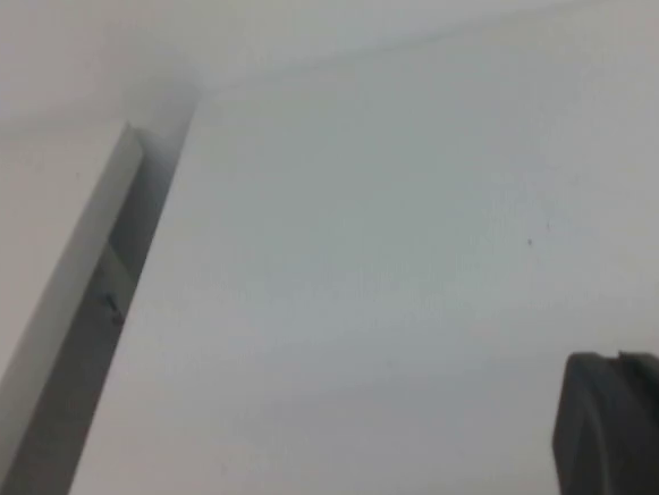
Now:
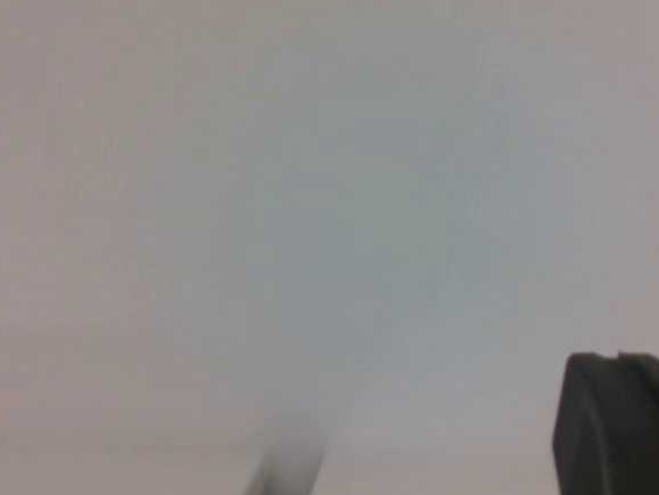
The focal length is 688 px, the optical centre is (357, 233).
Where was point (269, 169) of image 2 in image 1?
out of view
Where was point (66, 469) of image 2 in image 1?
out of view
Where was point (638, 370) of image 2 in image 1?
on the gripper
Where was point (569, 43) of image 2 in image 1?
out of view
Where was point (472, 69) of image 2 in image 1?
out of view
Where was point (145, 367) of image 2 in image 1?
out of view
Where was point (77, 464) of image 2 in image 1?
out of view
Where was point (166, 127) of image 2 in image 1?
out of view
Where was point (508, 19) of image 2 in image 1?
out of view
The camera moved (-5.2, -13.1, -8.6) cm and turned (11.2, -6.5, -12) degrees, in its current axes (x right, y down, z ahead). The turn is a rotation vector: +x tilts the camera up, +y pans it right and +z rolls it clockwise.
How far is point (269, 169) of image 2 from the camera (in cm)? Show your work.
In image 1: out of view, so can't triangulate
Depth by eye ≈ 51.2 cm
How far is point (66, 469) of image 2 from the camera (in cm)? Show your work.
In image 1: out of view, so can't triangulate
Depth by eye ≈ 56.4 cm
